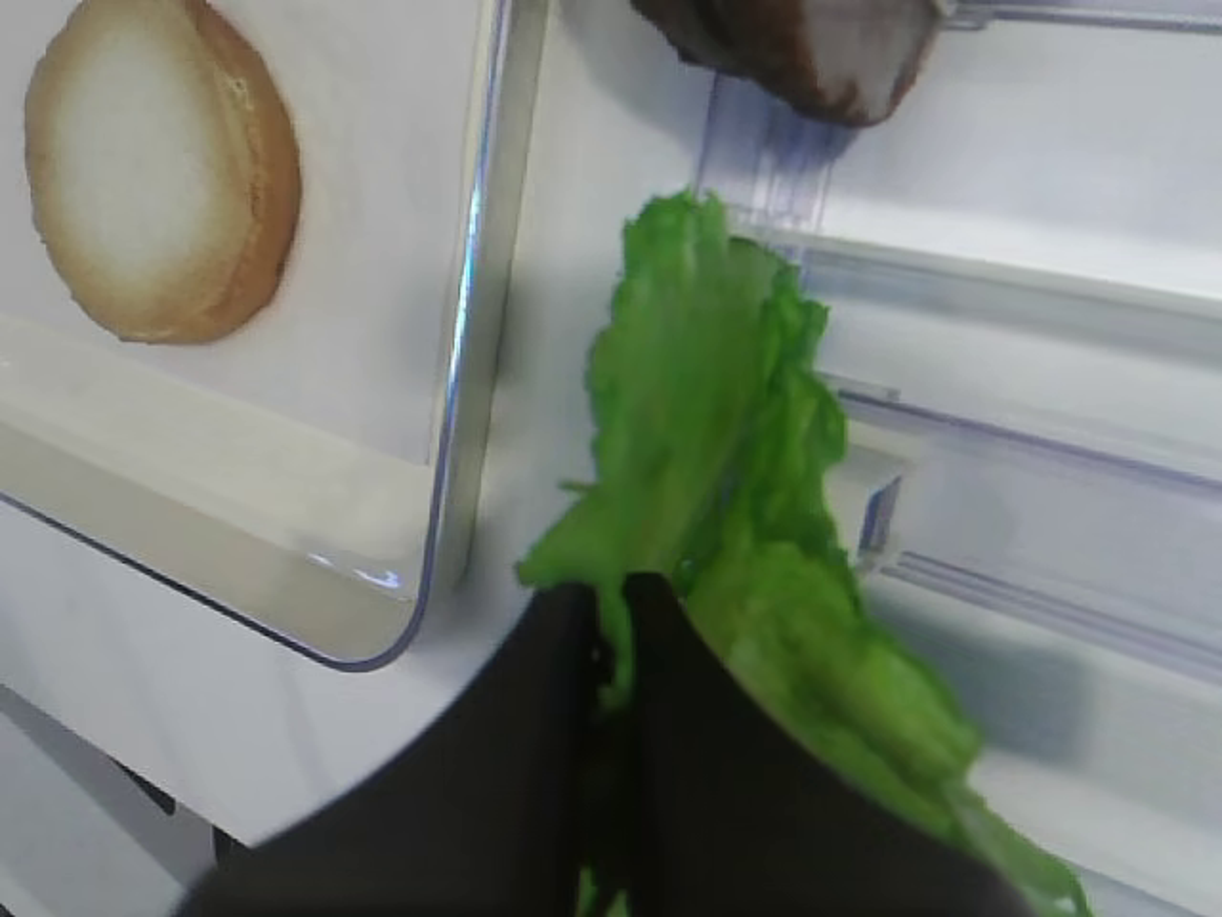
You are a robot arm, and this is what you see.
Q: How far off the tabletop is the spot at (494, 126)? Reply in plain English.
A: It's 18 millimetres up.
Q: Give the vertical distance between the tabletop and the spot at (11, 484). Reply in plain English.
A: It's 21 millimetres up.
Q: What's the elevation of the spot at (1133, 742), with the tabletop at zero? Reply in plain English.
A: It's 0 millimetres up.
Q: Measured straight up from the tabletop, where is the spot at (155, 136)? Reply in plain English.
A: It's 22 millimetres up.
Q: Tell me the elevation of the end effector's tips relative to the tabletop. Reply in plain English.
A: The tips are 83 millimetres up.
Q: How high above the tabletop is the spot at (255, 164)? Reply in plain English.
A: It's 19 millimetres up.
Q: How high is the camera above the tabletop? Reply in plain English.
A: It's 186 millimetres up.
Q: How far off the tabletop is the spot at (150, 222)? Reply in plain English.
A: It's 21 millimetres up.
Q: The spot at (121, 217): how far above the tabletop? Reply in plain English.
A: It's 21 millimetres up.
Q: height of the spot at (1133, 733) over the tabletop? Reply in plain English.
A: Its height is 0 millimetres.
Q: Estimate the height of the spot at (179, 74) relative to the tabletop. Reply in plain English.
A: It's 21 millimetres up.
